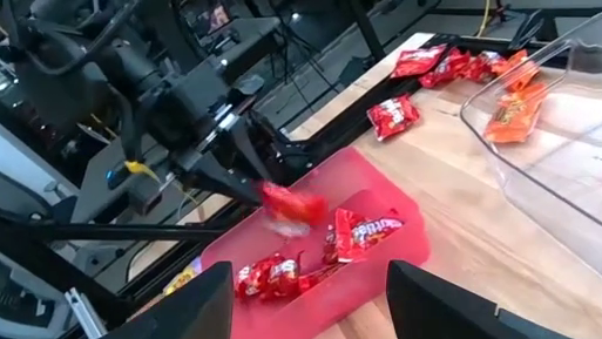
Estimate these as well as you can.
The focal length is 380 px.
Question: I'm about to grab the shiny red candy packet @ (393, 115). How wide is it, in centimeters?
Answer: 6.5 cm

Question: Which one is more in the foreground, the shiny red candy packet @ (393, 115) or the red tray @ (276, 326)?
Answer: the red tray

